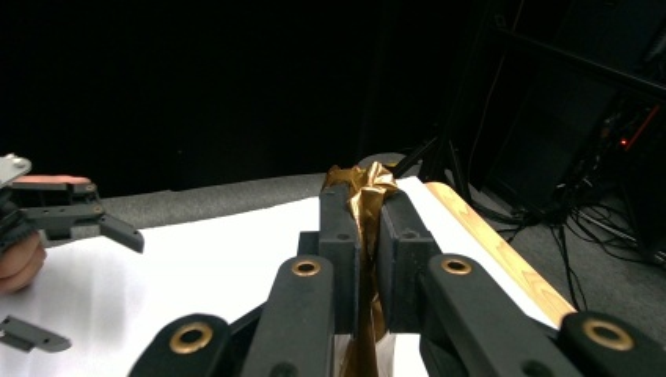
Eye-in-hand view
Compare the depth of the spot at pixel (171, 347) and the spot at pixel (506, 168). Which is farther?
The spot at pixel (506, 168).
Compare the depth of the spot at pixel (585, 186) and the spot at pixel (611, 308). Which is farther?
The spot at pixel (585, 186).
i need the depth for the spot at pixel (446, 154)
Approx. 1.46 metres.
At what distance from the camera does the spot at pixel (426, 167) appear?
Approx. 1.53 metres.
